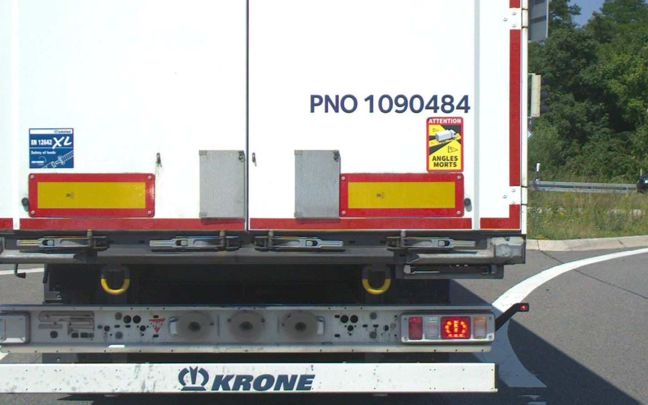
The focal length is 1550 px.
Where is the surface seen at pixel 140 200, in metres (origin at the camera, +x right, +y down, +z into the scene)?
(-0.82, -0.01, 6.92)

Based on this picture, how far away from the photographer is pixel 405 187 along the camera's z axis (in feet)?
23.0

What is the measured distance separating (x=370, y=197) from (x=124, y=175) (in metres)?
1.22

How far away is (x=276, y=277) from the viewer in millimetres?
9092

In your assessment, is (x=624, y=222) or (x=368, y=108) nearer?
(x=368, y=108)

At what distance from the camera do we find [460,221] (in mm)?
7060

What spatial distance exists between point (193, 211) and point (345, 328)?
2497 mm

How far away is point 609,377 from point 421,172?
408 cm

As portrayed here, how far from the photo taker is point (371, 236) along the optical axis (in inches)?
274

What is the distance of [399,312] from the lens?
943 cm

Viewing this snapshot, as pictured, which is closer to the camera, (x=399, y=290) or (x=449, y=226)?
(x=449, y=226)

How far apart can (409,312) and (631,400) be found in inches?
63.0

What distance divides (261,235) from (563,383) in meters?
4.19

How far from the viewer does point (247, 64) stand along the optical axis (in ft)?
24.1

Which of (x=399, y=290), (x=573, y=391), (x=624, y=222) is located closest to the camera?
(x=399, y=290)

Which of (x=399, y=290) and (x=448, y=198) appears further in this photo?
(x=399, y=290)

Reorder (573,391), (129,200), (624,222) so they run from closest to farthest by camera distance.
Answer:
(129,200) → (573,391) → (624,222)

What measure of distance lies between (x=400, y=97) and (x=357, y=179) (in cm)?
46

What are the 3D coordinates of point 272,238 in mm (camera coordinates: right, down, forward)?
(-230, 158, 6947)

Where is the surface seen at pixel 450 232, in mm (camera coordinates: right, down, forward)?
(571, 135, 7017)

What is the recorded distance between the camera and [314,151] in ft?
24.0

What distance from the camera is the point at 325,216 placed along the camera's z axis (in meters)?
7.32

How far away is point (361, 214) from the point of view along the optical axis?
6.98 meters
